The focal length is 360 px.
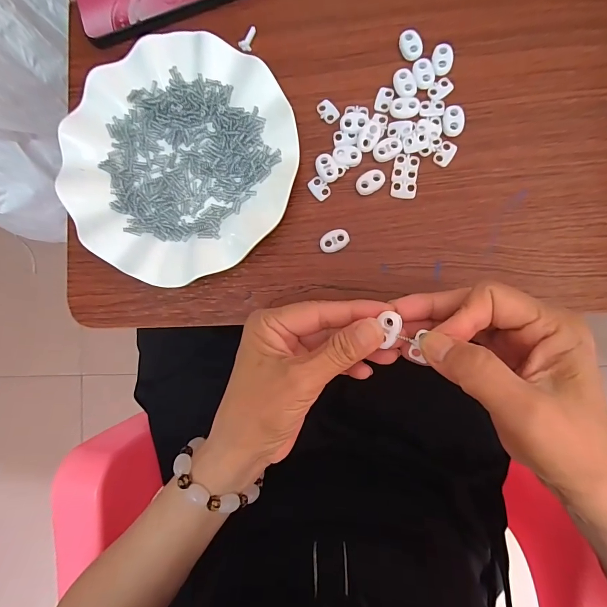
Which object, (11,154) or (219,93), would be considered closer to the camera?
(219,93)

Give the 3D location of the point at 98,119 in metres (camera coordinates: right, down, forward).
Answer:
(-0.166, -0.149, 0.289)

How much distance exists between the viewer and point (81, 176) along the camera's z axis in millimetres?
286

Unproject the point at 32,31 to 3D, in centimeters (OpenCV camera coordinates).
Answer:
(-36.5, -36.7, 48.1)

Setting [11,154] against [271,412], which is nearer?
[271,412]

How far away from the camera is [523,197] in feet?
0.870

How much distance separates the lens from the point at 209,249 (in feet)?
0.899

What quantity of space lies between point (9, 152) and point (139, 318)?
0.445m

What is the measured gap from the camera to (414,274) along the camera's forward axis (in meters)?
0.272

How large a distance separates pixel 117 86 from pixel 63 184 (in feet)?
0.294

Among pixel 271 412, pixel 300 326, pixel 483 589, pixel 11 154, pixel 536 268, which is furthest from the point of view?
pixel 11 154

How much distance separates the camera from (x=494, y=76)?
0.889 ft

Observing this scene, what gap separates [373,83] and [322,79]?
4.1cm

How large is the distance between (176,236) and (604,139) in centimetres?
32.9

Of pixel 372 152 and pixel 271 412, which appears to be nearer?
pixel 271 412

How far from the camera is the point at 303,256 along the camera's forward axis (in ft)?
0.921

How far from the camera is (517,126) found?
0.268 metres

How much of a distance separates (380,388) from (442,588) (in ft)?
0.620

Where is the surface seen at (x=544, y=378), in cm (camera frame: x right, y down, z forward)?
(11.9, 3.7, 17.5)

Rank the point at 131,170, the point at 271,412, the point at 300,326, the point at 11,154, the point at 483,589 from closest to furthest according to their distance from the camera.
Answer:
the point at 271,412 < the point at 300,326 < the point at 131,170 < the point at 483,589 < the point at 11,154

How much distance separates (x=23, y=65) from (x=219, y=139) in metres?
0.413

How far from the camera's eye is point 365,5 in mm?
297

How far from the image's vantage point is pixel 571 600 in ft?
0.940
